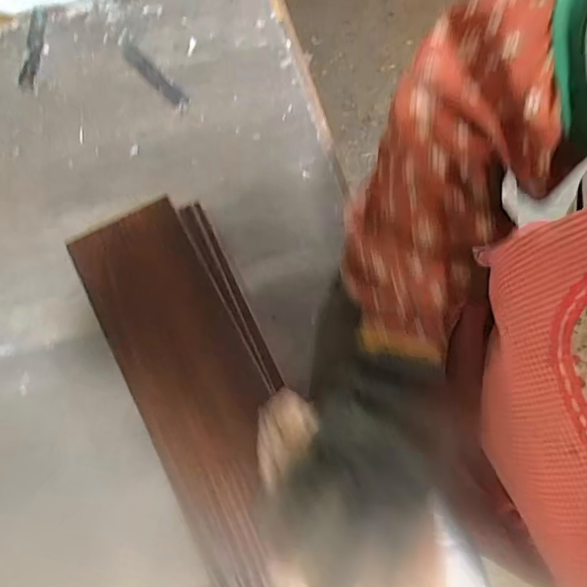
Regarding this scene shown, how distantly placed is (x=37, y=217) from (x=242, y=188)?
179 mm

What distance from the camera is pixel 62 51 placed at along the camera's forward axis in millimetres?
469

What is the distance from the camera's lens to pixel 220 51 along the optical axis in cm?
47.1

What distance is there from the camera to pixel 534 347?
0.222m

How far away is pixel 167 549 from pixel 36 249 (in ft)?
0.851

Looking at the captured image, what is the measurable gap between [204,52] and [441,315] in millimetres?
352

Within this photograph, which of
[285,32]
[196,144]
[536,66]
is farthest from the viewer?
[285,32]

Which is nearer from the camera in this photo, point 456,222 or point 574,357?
point 574,357

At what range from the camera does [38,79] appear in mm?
456

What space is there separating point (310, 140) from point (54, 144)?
9.10 inches

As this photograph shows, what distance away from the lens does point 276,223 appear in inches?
15.94

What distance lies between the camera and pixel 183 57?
470 millimetres

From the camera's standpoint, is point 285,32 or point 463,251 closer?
point 463,251

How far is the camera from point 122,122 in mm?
439

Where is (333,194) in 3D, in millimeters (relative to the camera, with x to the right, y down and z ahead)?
(34, -84, 408)

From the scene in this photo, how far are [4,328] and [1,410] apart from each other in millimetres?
64

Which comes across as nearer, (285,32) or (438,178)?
(438,178)

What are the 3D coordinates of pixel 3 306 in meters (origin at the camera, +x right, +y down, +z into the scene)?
(-0.232, 0.011, 0.385)

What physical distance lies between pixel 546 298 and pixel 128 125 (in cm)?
37.9

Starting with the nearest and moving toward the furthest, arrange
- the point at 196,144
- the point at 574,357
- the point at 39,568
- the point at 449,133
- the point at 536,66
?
the point at 574,357 → the point at 536,66 → the point at 449,133 → the point at 39,568 → the point at 196,144

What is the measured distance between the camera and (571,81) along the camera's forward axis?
0.224m

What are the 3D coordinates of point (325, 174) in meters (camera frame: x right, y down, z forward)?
(0.027, -0.102, 0.413)

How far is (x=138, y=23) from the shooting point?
1.579 feet
